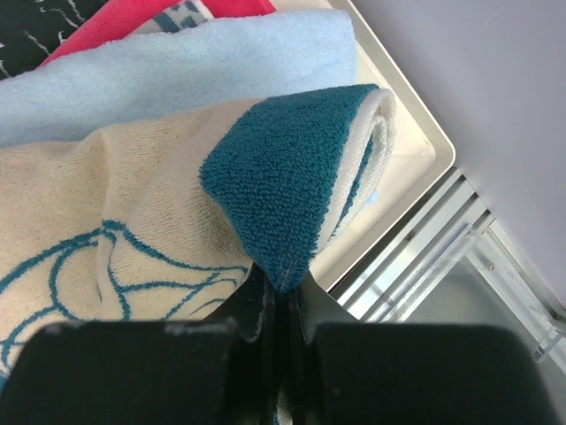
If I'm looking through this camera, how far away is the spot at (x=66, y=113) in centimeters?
21.7cm
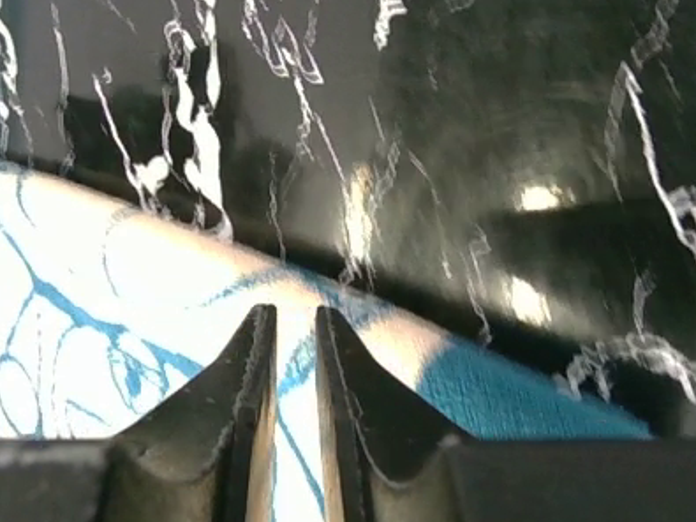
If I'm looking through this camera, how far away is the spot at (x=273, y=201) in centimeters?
21.4cm
